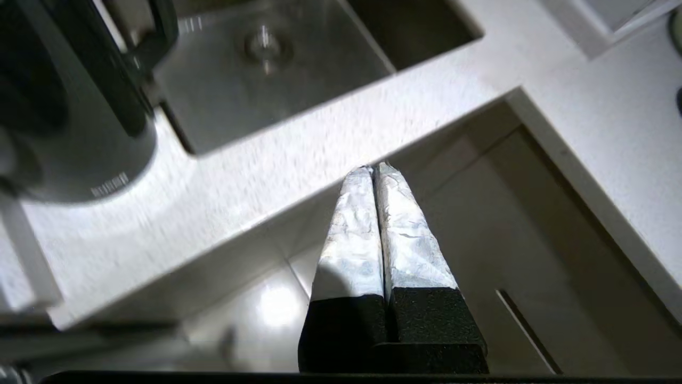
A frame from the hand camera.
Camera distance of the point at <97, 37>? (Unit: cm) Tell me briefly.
25.4 cm, roughly.
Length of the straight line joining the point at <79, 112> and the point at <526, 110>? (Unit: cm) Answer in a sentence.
It's about 59.7 cm.
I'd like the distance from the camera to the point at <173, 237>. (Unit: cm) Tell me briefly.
Maybe 36.0 cm.
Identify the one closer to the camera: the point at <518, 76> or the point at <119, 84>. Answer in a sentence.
The point at <119, 84> is closer to the camera.
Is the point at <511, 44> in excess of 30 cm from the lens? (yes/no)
Yes.
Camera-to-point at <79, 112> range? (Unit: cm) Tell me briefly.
Roughly 27.0 cm.
